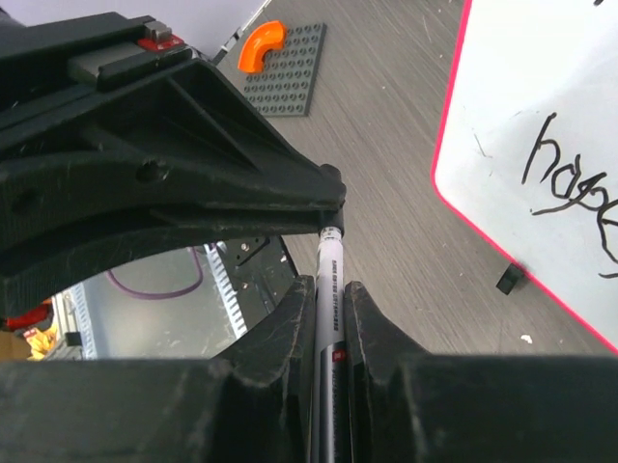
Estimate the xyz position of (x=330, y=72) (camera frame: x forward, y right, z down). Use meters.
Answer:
(0.547, 0.030, -0.208)

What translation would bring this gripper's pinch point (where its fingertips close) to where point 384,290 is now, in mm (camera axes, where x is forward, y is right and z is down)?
(305, 76, 46)

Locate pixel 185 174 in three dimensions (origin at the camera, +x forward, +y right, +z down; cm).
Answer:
(13.6, -3.9, -1.8)

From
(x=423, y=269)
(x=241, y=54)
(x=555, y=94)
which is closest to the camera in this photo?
(x=555, y=94)

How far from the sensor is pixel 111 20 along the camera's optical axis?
0.149 m

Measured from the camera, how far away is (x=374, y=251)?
1.538 ft

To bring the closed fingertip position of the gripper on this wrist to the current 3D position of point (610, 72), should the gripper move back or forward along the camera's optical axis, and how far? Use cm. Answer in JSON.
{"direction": "forward", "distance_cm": 6.3}

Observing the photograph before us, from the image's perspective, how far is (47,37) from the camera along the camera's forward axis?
12.7 centimetres

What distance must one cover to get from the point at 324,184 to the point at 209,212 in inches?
1.88

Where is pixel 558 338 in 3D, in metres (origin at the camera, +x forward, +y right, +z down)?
(0.343, 0.216, 0.092)

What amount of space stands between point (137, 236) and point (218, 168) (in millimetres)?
35

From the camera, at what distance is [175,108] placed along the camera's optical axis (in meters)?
0.158

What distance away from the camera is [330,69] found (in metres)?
0.548

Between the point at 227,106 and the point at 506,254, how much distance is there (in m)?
0.286

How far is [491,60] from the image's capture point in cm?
27.7

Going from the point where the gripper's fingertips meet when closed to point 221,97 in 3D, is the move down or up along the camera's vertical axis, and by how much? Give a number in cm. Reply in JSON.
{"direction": "up", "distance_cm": 7.4}

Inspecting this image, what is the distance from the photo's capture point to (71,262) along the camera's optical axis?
0.129 m

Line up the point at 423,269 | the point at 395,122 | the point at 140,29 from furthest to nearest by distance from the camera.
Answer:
the point at 395,122
the point at 423,269
the point at 140,29

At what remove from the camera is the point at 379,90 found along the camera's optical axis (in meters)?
0.495

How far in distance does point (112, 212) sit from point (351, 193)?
382 mm

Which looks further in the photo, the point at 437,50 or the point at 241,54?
the point at 241,54

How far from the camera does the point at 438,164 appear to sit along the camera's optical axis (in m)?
0.380

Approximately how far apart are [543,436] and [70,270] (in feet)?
0.445

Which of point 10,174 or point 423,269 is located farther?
point 423,269

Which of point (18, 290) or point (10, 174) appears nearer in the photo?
point (10, 174)

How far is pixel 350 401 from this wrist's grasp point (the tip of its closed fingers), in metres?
0.056

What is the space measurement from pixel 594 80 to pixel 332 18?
0.411m
